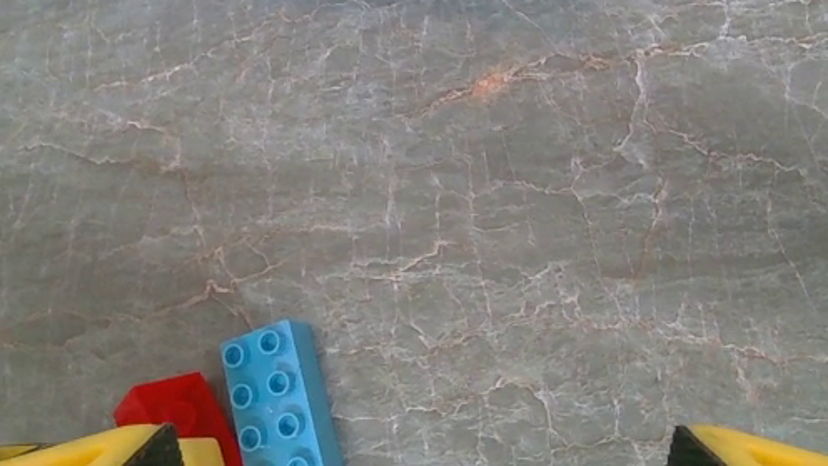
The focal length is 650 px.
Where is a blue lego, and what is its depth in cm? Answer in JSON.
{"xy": [286, 436], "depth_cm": 23.8}
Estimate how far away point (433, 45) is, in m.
0.294
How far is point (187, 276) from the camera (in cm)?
29.7
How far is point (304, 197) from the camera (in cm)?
29.1
